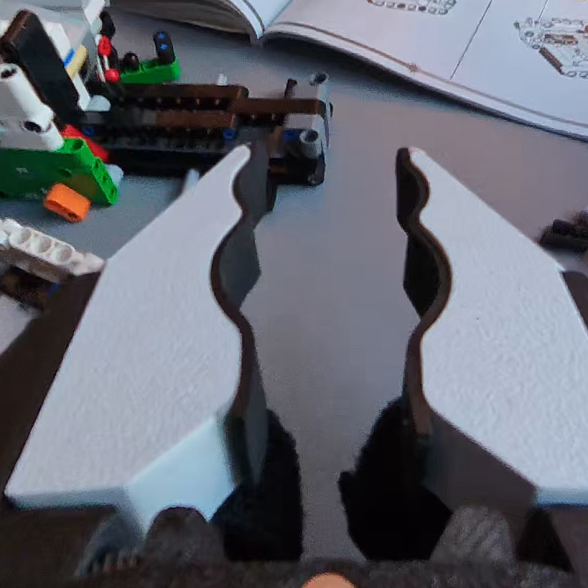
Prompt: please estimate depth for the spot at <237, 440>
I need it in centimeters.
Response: 7.5 centimetres.

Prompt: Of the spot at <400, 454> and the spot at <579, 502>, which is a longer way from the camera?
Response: The spot at <400, 454>.

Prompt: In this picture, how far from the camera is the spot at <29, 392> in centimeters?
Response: 7.9 centimetres.

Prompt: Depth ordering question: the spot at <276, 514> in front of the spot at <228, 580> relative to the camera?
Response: No.

